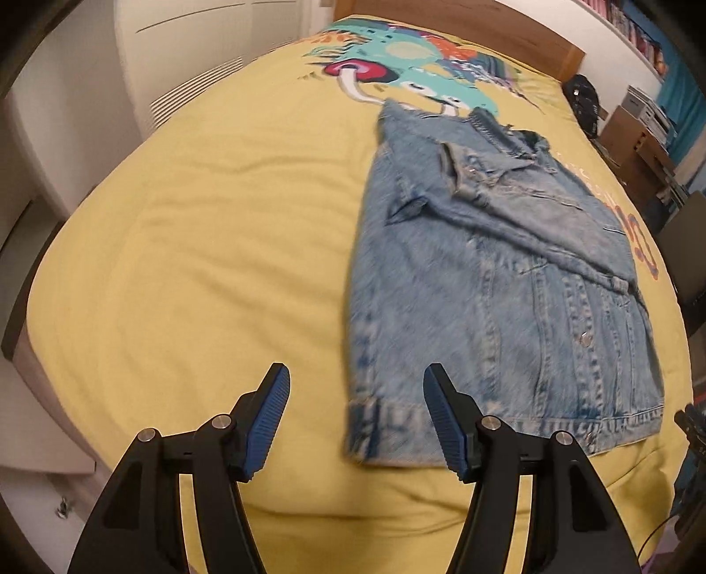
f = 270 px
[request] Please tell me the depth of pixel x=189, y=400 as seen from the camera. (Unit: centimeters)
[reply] 16.7 centimeters
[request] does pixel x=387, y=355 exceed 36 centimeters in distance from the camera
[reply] nope
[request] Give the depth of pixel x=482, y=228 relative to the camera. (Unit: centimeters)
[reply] 26.9 centimeters
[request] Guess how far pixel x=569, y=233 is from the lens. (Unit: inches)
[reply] 11.3 inches
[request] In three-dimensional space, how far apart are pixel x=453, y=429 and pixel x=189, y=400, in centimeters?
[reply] 18.3 centimeters
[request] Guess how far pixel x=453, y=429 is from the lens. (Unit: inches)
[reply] 3.0 inches
